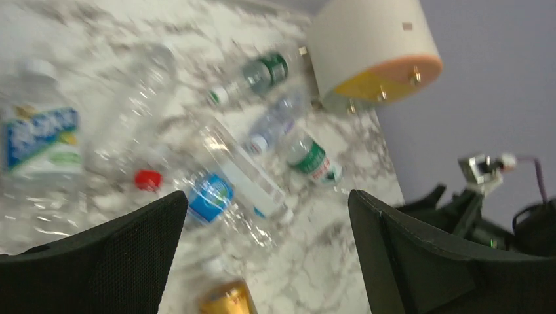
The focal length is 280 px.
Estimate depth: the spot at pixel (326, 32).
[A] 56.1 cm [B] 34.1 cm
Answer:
A
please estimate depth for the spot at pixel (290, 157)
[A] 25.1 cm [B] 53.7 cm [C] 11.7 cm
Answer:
B
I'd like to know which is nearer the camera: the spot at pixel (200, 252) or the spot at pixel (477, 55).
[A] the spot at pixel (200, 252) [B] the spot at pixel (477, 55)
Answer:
A
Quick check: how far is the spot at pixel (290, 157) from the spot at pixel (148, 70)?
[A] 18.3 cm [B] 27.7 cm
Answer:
B
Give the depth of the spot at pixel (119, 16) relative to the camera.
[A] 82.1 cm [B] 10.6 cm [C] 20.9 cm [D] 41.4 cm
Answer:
D
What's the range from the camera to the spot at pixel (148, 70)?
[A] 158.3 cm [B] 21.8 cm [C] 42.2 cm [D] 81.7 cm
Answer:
C
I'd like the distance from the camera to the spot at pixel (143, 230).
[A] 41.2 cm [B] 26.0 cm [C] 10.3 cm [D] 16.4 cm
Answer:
C
